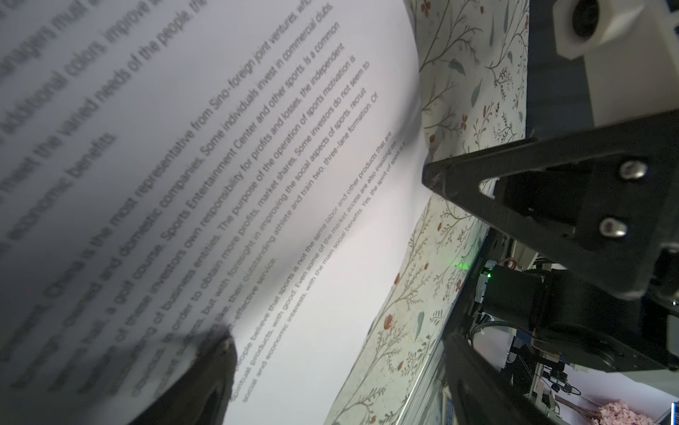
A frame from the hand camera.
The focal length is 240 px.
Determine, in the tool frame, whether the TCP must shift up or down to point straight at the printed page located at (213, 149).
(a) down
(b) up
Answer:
(b)
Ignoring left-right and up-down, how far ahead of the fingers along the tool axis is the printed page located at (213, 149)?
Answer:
1.8 centimeters
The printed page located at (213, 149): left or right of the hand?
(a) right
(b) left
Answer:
(b)
